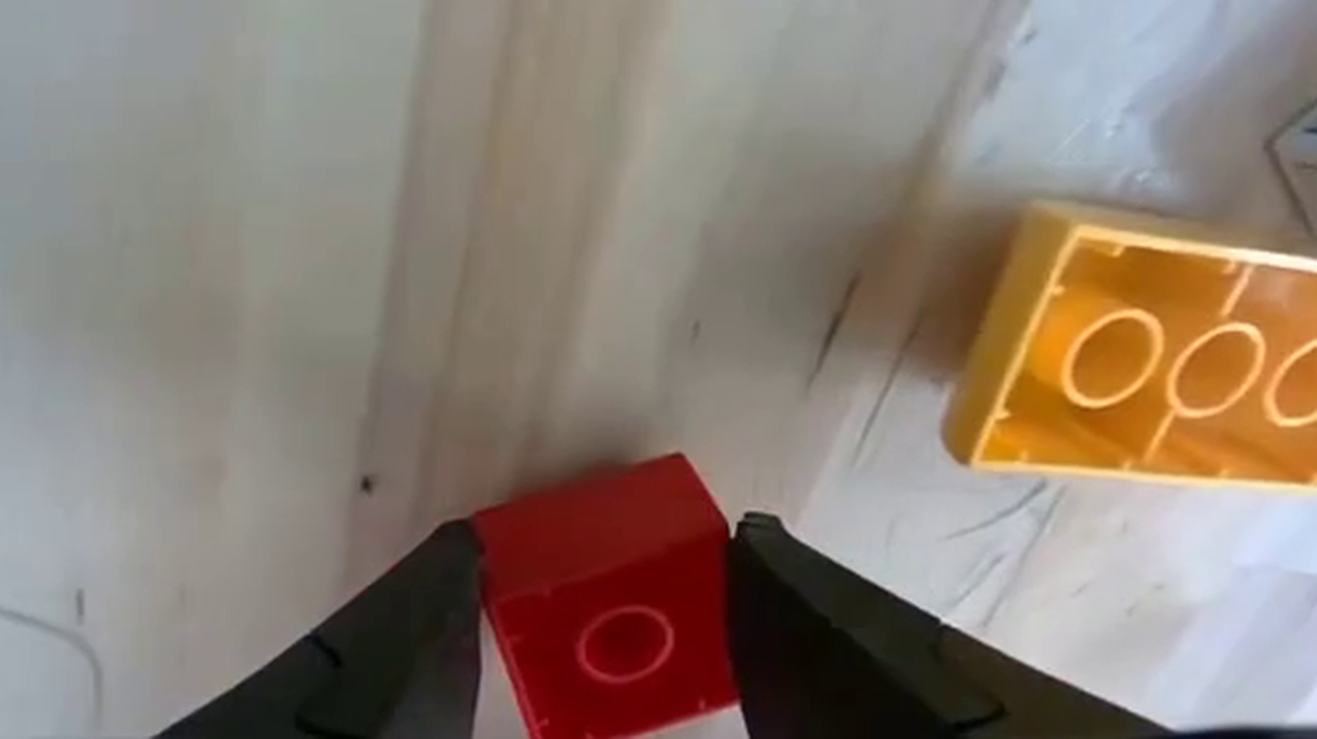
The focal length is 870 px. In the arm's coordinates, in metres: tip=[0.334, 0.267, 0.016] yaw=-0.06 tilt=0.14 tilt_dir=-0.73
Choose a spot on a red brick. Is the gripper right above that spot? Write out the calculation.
Red brick: at (610, 607)
Where the gripper would land: (616, 564)
Gap right in the picture ≈ -0.002 m
Gap up in the picture ≈ -0.002 m
Picture right, in the arm's axes = (cos(yaw), sin(yaw)) = (cos(-0.06), sin(-0.06)) = (0.998, -0.060)
Picture up, in the arm's axes = (-sin(yaw), cos(yaw)) = (0.060, 0.998)
Move = gap right * picture right + gap up * picture up = -0.002 * (0.998, -0.060) + (-0.002) * (0.060, 0.998) = (-0.002, -0.002) m
Goal = tip + move = (0.334, 0.267) + (-0.002, -0.002) = (0.332, 0.265) m
Distance to move = sqrt((-0.002)^2 + (-0.002)^2) = 0.003 m
Lined up (within 0.02 m)? 0.003 < 0.02, so yes
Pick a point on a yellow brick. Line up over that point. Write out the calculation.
Yellow brick: at (1175, 343)
Where the gripper would land: (616, 564)
Gap right in the picture ≈ 0.073 m
Gap up in the picture ≈ 0.025 m
Picture right, in the arm's axes = (cos(yaw), sin(yaw)) = (cos(-0.06), sin(-0.06)) = (0.998, -0.060)
Picture up, in the arm's axes = (-sin(yaw), cos(yaw)) = (0.060, 0.998)
Move = gap right * picture right + gap up * picture up = 0.073 * (0.998, -0.060) + 0.025 * (0.060, 0.998) = (0.074, 0.021) m
Goal = tip + move = (0.334, 0.267) + (0.074, 0.021) = (0.408, 0.288) m
Distance to move = sqrt(0.074^2 + 0.021^2) = 0.077 m
Lined up already (within 0.02 m)? 0.077 >= 0.02, so no
